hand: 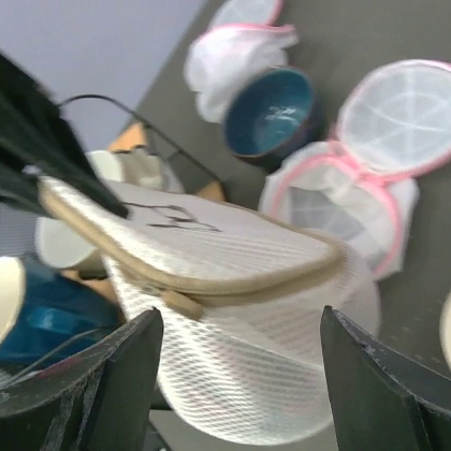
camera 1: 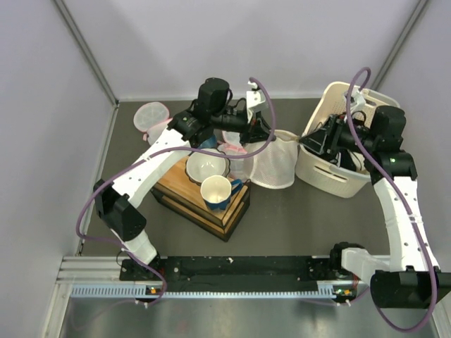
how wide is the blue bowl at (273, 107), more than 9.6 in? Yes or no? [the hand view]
No

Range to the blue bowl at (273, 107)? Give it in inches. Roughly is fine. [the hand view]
24

